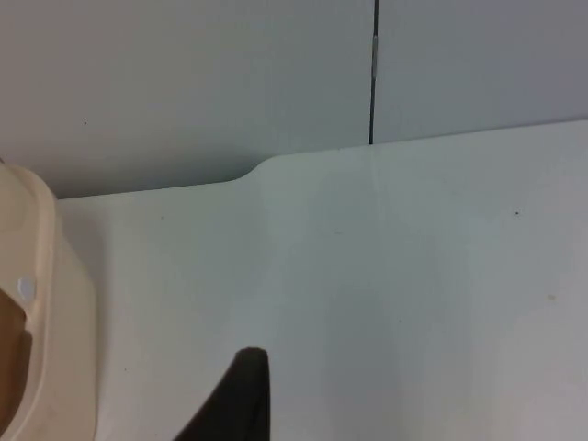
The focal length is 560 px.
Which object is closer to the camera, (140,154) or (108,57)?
(108,57)

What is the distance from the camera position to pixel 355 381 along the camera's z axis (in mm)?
478

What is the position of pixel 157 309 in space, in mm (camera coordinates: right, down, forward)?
(-130, 70, 537)

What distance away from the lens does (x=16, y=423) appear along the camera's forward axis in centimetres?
35.0

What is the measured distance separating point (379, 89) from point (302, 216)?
0.147m

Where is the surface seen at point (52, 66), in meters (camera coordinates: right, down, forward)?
(-0.208, -0.148, 0.490)

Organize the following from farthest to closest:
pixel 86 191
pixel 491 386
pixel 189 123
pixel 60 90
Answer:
pixel 86 191 → pixel 189 123 → pixel 60 90 → pixel 491 386

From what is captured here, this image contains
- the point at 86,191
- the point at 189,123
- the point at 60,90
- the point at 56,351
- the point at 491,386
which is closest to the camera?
the point at 56,351

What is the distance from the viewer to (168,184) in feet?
2.175

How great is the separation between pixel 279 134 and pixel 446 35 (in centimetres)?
19.3

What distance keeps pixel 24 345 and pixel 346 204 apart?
0.331m

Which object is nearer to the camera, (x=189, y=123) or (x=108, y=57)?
(x=108, y=57)

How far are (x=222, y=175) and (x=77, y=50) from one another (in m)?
0.220

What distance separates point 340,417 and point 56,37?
389mm

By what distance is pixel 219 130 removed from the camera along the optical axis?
0.583 m

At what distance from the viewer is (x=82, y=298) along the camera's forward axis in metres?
0.499

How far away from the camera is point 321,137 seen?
60.4 cm

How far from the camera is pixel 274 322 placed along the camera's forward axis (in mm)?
516

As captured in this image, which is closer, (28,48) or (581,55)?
(28,48)

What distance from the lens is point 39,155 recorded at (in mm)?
599

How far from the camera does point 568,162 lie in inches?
23.00

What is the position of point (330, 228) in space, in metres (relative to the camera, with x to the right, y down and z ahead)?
(0.038, -0.008, 0.569)

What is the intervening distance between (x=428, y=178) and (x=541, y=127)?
0.465ft
